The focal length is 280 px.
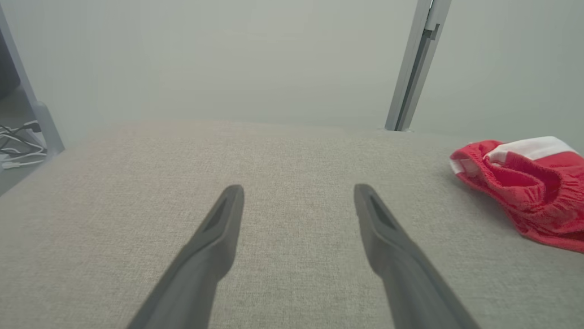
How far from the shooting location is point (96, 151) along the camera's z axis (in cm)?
34.0

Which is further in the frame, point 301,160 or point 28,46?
point 28,46

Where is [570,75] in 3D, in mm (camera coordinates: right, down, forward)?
(697, -225, 640)

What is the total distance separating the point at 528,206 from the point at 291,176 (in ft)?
0.71

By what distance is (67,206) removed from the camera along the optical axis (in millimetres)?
254

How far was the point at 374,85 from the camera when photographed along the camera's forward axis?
0.70m

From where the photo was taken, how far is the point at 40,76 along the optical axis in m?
0.76

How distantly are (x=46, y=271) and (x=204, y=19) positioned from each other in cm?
61.8

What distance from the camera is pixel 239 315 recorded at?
172mm

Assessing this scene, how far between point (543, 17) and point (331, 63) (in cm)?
49.2

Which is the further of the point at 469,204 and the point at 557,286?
the point at 469,204

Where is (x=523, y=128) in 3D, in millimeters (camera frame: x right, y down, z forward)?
(640, -101, 722)

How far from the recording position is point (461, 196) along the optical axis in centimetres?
27.7

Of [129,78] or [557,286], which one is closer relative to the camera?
[557,286]

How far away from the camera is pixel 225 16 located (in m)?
0.65

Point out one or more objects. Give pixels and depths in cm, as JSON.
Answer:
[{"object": "grey post", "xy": [422, 42], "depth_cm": 65.4}, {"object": "garment", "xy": [557, 200], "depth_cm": 20.5}]

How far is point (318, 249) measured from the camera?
0.708ft

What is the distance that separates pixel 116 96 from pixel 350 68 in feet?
2.07
